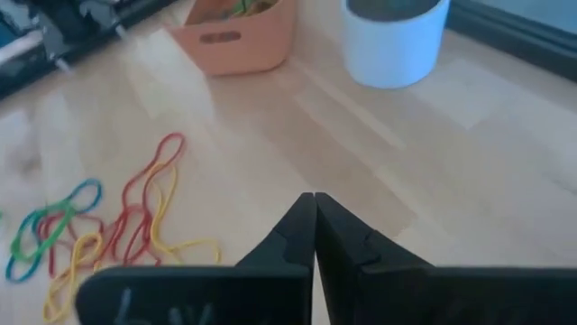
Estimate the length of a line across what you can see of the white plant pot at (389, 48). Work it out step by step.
Actual size ≈ 9.1 cm
Edges: (343, 44), (440, 44)
Size in the image = 440 − 343 = 97 px
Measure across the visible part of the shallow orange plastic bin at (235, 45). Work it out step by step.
Actual size ≈ 13.2 cm
Edges: (173, 37), (292, 37)
Size in the image = 292 − 173 = 119 px
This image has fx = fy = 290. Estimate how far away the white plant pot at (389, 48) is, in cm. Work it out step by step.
Depth = focal length × actual size / size in the image = 290 × 9.1 / 97 = 27.2 cm
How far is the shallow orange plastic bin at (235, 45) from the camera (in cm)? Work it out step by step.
Depth = focal length × actual size / size in the image = 290 × 13.2 / 119 = 32.2 cm
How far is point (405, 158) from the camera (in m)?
0.26
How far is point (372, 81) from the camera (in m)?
0.30
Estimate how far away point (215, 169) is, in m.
0.30
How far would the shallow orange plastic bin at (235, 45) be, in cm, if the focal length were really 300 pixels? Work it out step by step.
Depth = focal length × actual size / size in the image = 300 × 13.2 / 119 = 33.3 cm
